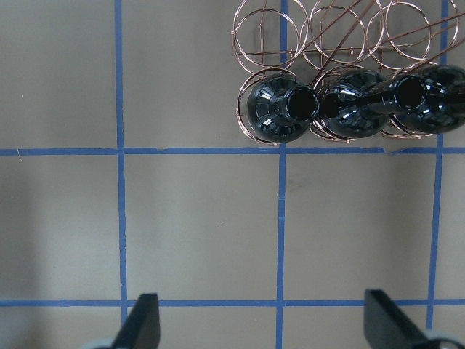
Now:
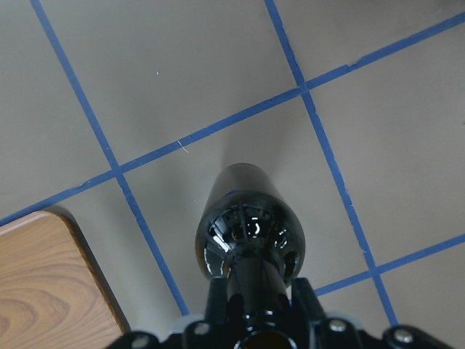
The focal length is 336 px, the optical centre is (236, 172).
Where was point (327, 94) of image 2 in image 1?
[135, 162]
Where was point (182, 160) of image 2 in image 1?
[15, 164]
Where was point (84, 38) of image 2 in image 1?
out of view
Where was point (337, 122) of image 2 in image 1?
[135, 184]
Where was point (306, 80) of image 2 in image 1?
[124, 146]
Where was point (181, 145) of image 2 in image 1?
[18, 154]
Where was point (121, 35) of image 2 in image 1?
[6, 59]
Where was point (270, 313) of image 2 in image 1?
out of view
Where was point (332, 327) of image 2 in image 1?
on the gripper
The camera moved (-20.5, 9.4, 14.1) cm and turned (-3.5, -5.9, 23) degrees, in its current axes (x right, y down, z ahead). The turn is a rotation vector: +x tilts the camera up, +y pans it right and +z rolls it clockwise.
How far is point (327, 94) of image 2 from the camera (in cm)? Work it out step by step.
In image 1: (135, 162)
Lens distortion: small
Without the rotation = (135, 162) rotated by (3.5, 5.9, -23) degrees = (171, 175)
Parallax in x = 171 - 327 = -156 px
Pixels from centre = 171 - 236 = -65 px
Depth = (focal length · move right - pixels from centre · move ahead) / parallax = (336 · (-20.5) - (-65) · 14.1) / (-156) = (-6888 - (-916.5)) / (-156) = -5971.5 / (-156) = 38.3 cm
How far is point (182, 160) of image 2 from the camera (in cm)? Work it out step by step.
In image 1: (15, 164)
Lens distortion: small
Without the rotation = (15, 164) rotated by (3.5, 5.9, -23) degrees = (71, 220)
Parallax in x = 71 - 182 = -111 px
Pixels from centre = 71 - 236 = -165 px
Depth = (focal length · move right - pixels from centre · move ahead) / parallax = (336 · (-20.5) - (-165) · 14.1) / (-111) = (-6888 - (-2326.5)) / (-111) = -4561.5 / (-111) = 41.1 cm
